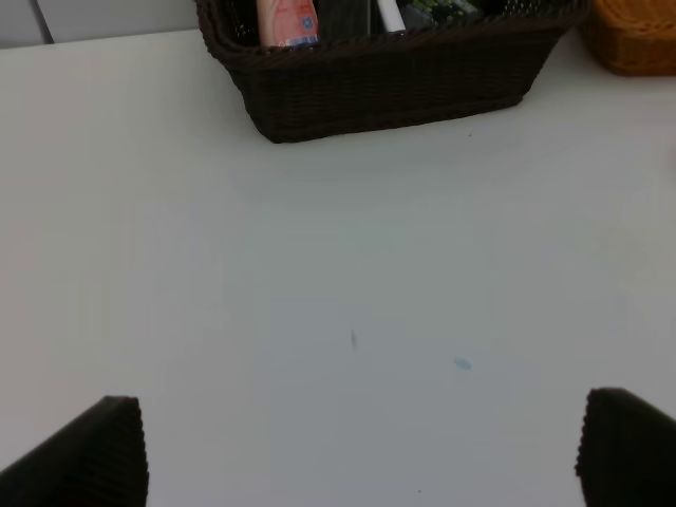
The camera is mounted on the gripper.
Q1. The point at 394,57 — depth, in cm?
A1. 44.5

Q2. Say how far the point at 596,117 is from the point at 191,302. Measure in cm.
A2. 34.4

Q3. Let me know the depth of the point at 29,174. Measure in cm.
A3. 48.1

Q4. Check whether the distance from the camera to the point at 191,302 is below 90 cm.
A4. Yes

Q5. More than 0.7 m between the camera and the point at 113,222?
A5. No

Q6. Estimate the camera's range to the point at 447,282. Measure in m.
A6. 0.422

